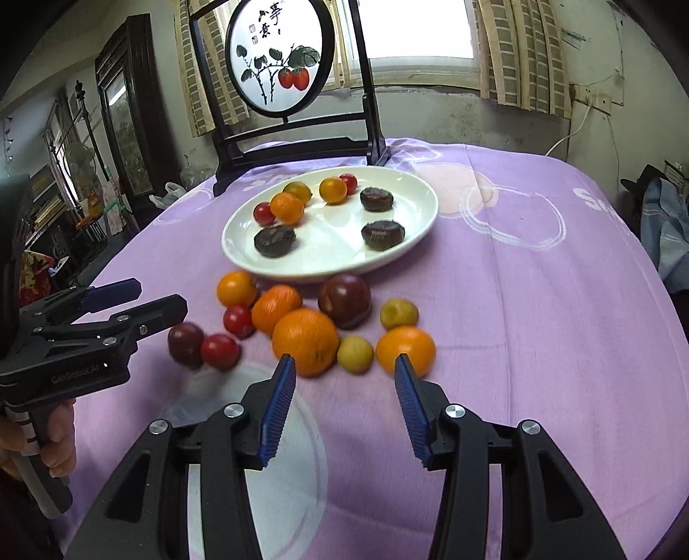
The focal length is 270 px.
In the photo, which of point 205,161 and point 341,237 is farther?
point 205,161

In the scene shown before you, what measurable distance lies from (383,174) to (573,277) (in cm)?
28.5

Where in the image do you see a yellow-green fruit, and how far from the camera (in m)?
(354,354), 0.173 m

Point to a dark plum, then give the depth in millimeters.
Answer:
(345, 300), 192 millimeters

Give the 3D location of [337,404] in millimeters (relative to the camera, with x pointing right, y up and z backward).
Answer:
(-5, -74, -167)

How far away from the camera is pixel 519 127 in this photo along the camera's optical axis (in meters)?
0.704

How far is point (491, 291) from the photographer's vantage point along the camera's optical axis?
0.683 feet

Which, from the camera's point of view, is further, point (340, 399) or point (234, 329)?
point (234, 329)

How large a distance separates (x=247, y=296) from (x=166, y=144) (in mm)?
1626

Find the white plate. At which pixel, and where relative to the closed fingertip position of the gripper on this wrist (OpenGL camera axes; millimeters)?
(327, 269), offset (-15, 55, -78)

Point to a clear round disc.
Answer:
(294, 474)

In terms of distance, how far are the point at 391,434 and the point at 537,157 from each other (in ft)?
1.904

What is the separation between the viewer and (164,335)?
0.236 meters

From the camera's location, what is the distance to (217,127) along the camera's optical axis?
0.451m

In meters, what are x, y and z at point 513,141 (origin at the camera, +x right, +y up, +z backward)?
(0.656, 0.596, -0.761)

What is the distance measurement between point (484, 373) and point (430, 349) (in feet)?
0.161

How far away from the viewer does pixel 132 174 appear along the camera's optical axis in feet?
3.904

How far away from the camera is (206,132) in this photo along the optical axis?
34.66 inches

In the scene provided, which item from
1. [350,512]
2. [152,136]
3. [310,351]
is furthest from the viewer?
[152,136]

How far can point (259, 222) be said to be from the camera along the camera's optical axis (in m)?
0.326

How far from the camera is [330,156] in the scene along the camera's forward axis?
454 millimetres
